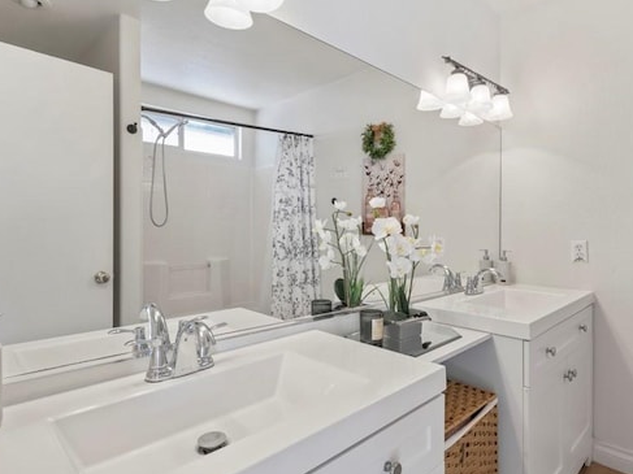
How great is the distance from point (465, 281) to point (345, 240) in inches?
37.0

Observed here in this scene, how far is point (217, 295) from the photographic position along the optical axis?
3.84 feet

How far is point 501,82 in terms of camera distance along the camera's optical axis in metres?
2.29

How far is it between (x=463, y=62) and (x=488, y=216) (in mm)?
849

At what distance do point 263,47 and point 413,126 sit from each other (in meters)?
0.88

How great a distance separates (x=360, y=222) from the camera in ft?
4.95

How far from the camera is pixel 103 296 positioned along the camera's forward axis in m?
0.97

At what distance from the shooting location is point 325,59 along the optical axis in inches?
57.1

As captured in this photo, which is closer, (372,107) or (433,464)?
(433,464)

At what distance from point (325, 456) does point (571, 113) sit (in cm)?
214

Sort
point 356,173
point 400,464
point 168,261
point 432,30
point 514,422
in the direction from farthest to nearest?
point 432,30, point 356,173, point 514,422, point 168,261, point 400,464

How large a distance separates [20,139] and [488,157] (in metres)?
2.15

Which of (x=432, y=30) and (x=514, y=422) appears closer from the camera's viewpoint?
(x=514, y=422)

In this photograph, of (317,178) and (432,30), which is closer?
(317,178)

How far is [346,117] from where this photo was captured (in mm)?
1557

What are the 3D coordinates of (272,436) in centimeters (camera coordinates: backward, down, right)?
(-64, 33, -7)

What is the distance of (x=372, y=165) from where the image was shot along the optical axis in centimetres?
166

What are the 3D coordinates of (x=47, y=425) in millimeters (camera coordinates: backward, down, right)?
(-719, 338, -480)

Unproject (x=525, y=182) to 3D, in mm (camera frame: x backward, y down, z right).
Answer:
(-2155, -310, 1194)

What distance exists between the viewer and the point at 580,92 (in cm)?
196

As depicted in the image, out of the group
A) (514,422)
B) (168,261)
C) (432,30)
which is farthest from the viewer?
(432,30)

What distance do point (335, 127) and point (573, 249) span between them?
1440 mm

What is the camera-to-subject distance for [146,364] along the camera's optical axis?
0.99m
